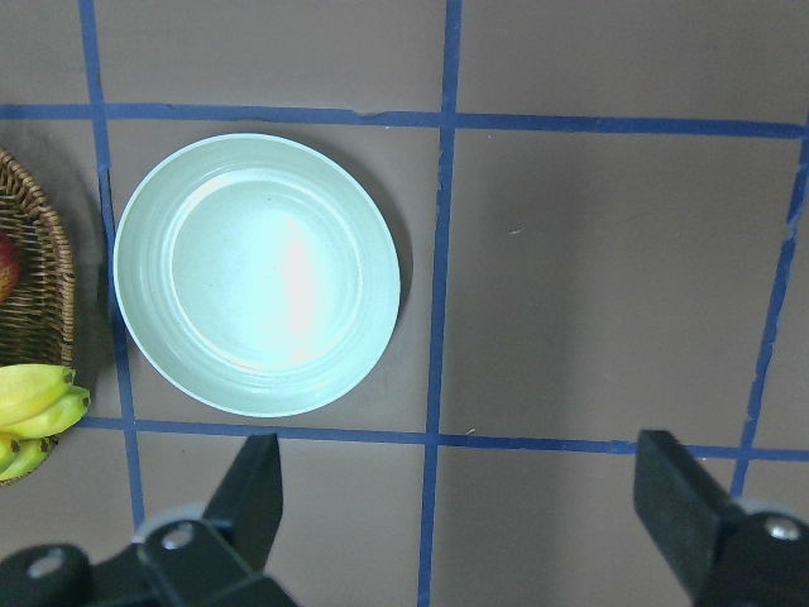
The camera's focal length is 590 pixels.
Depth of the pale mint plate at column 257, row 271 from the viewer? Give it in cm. 41.7
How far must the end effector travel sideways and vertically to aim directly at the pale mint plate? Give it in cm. left: 12.9, then up: 0.6
